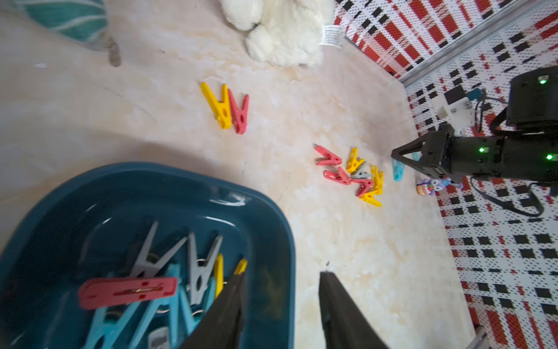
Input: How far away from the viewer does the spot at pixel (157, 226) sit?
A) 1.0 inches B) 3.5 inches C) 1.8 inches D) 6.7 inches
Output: D
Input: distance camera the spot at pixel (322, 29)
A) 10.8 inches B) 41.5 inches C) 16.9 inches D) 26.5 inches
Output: A
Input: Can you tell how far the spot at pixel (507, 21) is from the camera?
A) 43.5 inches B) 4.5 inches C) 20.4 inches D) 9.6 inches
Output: C
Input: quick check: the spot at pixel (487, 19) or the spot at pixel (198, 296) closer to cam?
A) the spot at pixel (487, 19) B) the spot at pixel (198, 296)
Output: B
